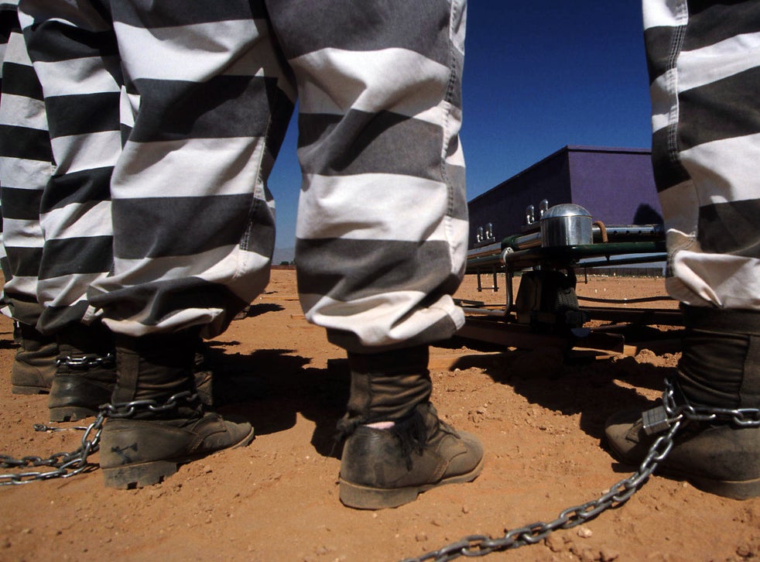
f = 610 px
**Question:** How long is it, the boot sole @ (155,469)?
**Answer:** Probably 284 mm.

